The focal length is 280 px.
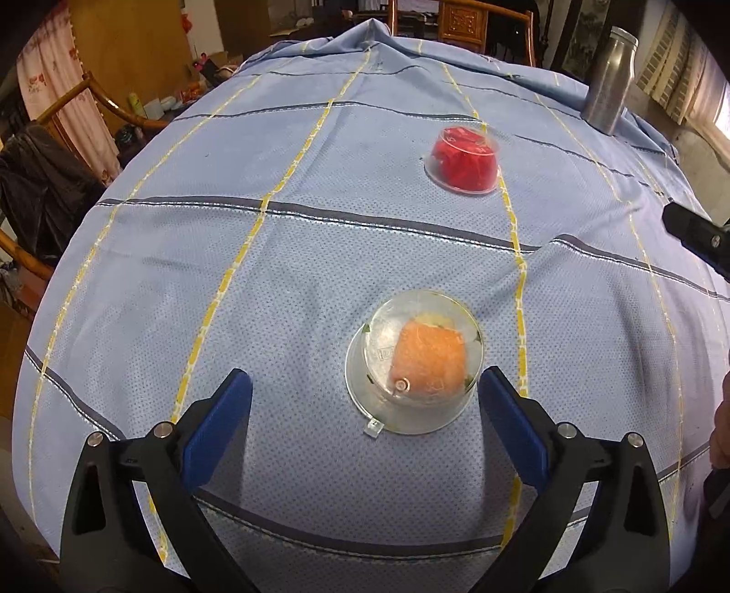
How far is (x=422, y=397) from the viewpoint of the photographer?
0.091m

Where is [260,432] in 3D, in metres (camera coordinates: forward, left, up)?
(0.102, 0.044, -0.059)

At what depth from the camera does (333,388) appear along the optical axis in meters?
0.113

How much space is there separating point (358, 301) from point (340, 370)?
3.4 cm

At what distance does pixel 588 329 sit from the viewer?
12.2 cm

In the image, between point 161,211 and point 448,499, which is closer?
point 448,499

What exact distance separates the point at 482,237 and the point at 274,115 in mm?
242

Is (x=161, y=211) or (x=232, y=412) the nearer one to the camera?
(x=232, y=412)

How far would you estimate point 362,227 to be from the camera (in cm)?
15.8

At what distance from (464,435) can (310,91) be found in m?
0.375

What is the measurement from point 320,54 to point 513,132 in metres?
0.432

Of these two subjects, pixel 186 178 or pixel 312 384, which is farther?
pixel 186 178

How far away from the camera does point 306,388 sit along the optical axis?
112 mm

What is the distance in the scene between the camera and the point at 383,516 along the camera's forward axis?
85 millimetres

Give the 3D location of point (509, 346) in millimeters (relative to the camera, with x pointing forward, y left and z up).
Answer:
(120, -69, -26)

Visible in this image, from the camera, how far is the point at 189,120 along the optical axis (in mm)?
260

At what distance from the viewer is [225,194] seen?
0.576 feet

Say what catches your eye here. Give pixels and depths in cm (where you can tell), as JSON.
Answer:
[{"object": "desk", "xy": [320, 256], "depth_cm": 14.7}, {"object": "steel bottle", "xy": [612, 82]}]
